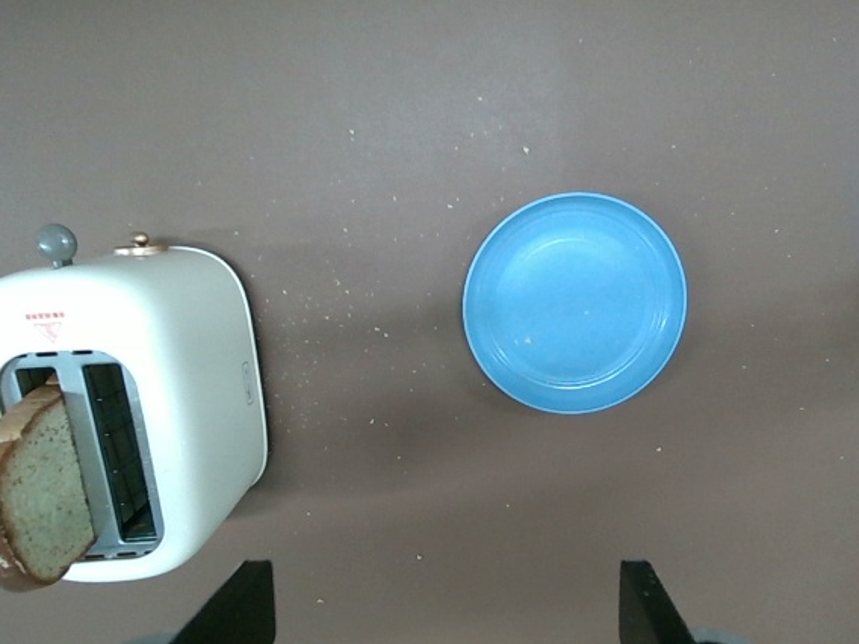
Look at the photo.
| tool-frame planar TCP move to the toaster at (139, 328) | 8.2 inches to the left, 2.3 inches up. |
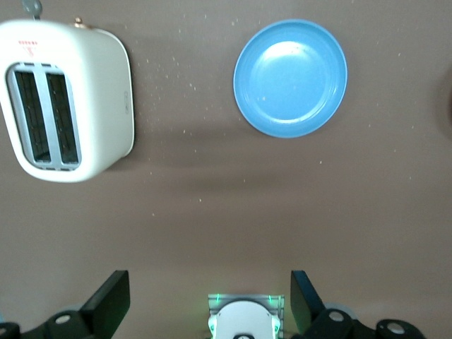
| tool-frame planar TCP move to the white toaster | 8.7 inches to the left, 5.6 inches up. |
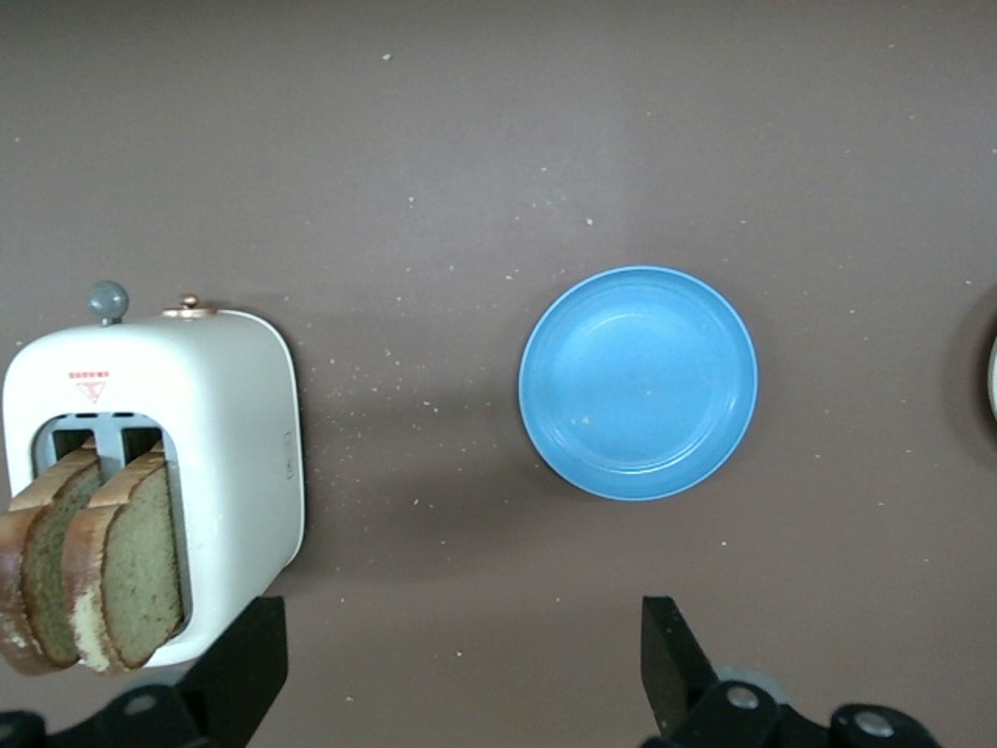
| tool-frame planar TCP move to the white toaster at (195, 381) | 7.0 inches to the left, 1.7 inches up. |
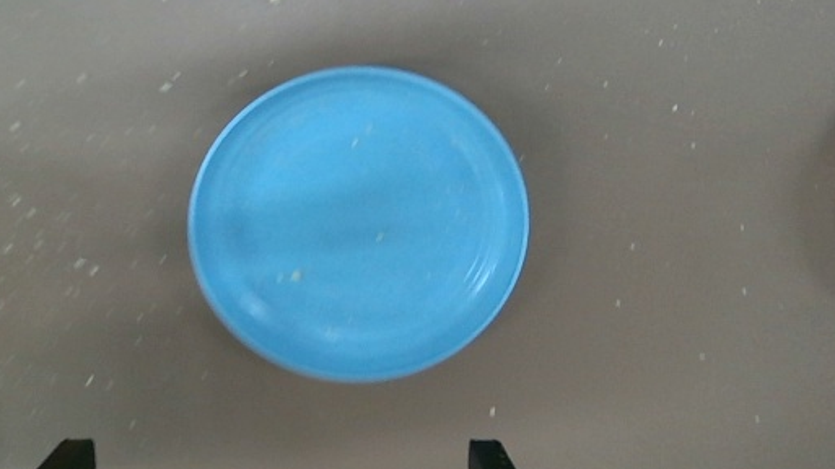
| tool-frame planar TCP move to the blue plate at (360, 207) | 1.2 inches to the right, 1.8 inches up. |
